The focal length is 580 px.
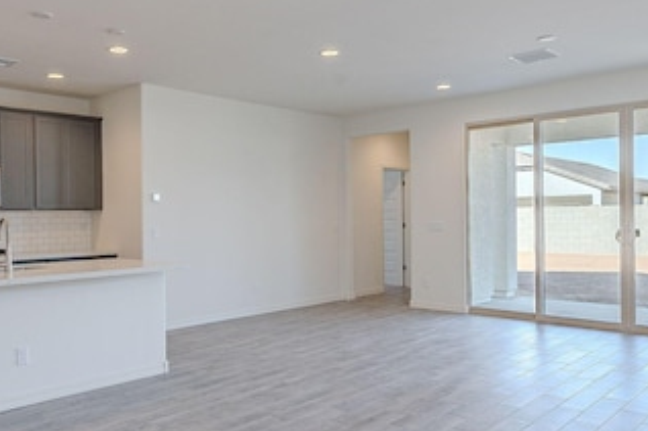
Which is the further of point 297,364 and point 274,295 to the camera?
point 274,295

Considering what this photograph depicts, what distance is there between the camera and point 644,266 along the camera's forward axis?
6.68m

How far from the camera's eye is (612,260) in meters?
6.89

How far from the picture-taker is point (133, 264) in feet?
15.0

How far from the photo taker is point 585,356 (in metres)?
5.57

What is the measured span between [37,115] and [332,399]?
4.57 meters

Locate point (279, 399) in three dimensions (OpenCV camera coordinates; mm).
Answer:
(-343, 1310, 4129)

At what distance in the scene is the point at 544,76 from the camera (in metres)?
6.72

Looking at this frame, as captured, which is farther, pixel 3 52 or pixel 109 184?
pixel 109 184

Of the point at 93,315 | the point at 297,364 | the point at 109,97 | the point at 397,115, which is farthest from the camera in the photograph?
the point at 397,115

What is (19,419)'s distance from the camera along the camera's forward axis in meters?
3.57

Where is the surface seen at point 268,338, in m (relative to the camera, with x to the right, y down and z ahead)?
(-0.62, 1.30, 6.11)

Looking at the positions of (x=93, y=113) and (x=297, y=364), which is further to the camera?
(x=93, y=113)

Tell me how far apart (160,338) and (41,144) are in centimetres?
303

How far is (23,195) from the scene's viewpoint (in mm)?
6099

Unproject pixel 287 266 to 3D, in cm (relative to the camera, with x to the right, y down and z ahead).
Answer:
(-56, 71, 806)

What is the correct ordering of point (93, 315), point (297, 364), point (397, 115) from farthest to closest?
point (397, 115) > point (297, 364) > point (93, 315)

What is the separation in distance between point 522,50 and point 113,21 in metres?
3.61

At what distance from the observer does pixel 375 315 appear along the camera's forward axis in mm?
7568

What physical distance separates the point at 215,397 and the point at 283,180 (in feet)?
14.0

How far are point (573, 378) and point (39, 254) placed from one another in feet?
18.1

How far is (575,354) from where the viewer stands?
222 inches

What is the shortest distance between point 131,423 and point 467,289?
17.0 ft
